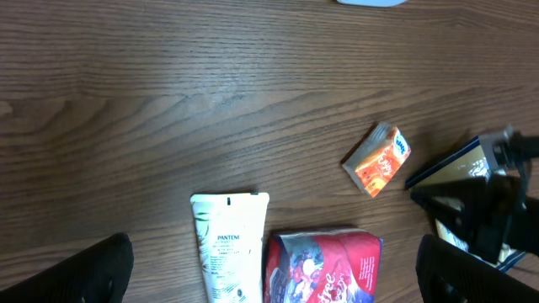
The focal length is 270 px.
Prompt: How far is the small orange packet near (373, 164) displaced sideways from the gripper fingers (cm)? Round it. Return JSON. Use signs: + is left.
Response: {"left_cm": -11}

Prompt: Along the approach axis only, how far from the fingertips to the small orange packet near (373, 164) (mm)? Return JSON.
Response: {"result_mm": 195}

